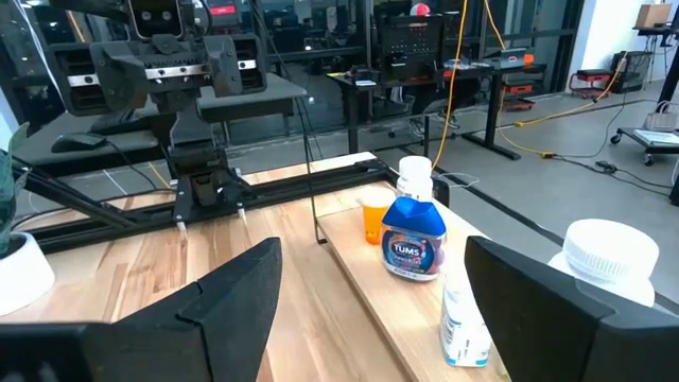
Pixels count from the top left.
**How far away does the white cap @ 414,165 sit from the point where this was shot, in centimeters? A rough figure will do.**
47 cm

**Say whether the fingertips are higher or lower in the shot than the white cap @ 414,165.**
lower

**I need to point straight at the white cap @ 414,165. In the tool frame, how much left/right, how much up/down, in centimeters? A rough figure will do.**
right: 8 cm; down: 8 cm

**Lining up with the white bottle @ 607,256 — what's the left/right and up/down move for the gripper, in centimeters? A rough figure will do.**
right: 16 cm; down: 6 cm

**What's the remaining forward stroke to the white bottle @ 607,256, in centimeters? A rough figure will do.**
10 cm

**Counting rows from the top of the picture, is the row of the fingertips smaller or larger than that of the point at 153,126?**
larger

